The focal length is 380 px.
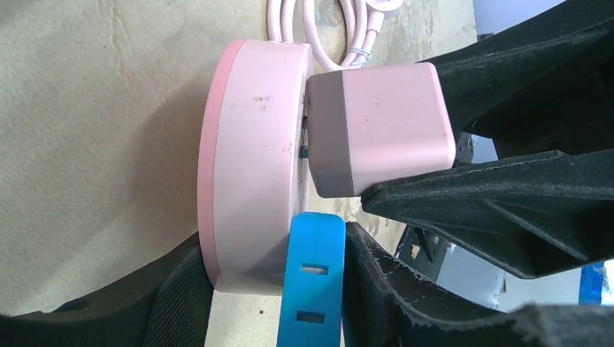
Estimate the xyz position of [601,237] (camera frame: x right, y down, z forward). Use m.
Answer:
(0.099, 0.021, 0.128)

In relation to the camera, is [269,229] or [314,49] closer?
[269,229]

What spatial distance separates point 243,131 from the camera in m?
0.108

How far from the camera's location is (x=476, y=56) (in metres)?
0.135

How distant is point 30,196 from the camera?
0.427 feet

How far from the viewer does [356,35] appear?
0.872 ft

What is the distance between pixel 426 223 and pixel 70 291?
136mm

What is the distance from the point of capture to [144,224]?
16.6 cm

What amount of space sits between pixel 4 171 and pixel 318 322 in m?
0.113

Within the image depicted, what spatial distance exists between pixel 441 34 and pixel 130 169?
40.8 centimetres

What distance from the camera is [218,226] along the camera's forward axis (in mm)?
111

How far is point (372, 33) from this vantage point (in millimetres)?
277

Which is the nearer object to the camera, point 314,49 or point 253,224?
point 253,224

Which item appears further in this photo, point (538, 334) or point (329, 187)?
point (329, 187)

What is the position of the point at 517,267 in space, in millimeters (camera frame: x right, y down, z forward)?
(80, 36, 146)

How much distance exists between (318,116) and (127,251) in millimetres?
102

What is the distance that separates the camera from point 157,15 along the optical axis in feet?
0.526
